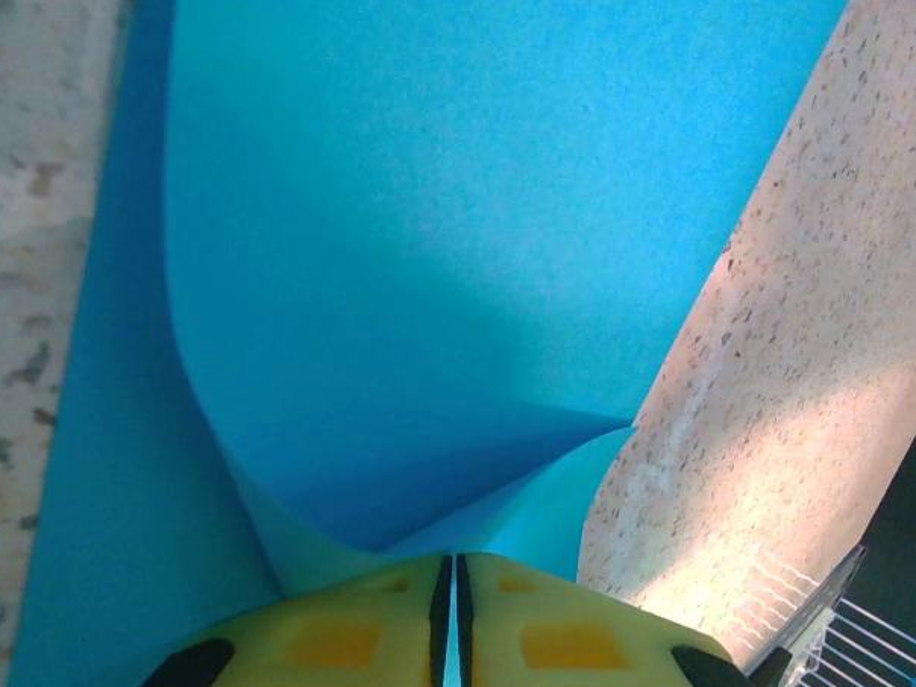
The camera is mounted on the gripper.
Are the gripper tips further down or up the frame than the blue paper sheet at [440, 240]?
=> The gripper tips are further down in the frame.
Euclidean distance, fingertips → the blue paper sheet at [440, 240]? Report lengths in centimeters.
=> About 5.4 cm from the blue paper sheet at [440, 240].
